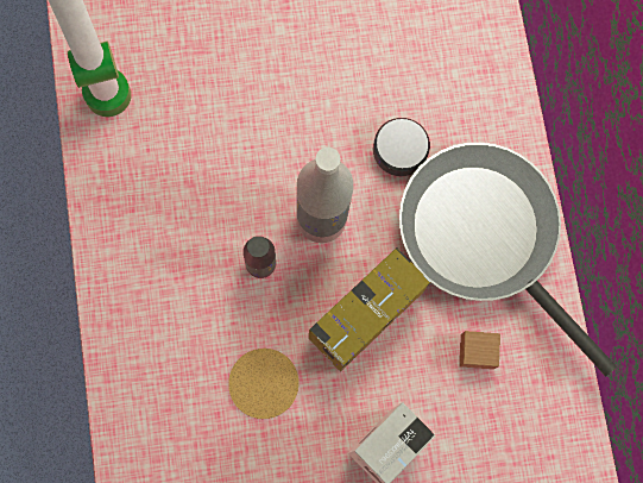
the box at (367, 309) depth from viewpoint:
4.6 ft.
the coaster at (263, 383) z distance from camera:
4.8 ft.
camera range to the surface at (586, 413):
4.9 ft.
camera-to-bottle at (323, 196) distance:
4.3 ft.
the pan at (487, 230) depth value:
5.0 ft.
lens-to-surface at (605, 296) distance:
6.8 ft.
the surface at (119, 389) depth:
4.8 ft.
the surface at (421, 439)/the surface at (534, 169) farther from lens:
The surface at (534, 169).
